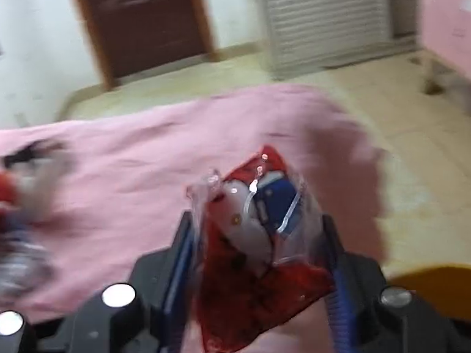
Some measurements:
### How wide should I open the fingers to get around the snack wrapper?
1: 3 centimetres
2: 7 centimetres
1: 3 centimetres

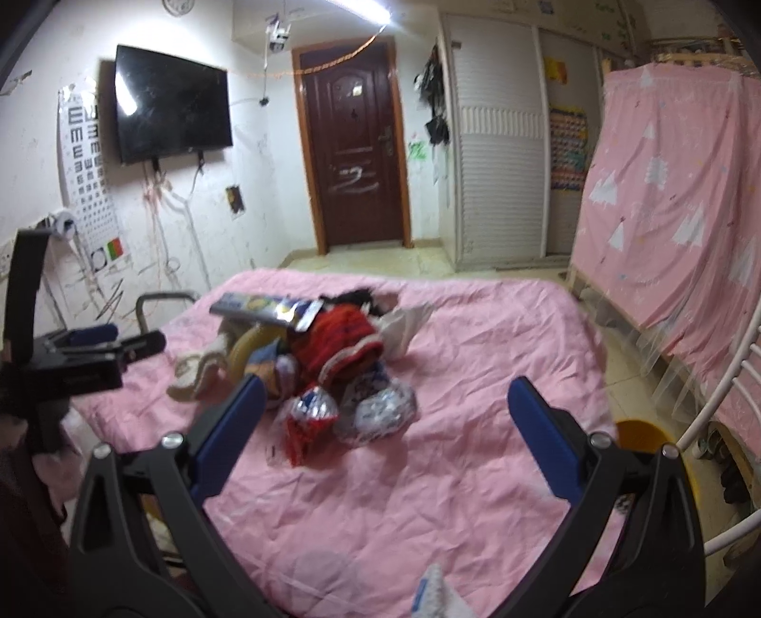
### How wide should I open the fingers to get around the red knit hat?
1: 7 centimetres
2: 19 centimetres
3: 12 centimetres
1: 7 centimetres

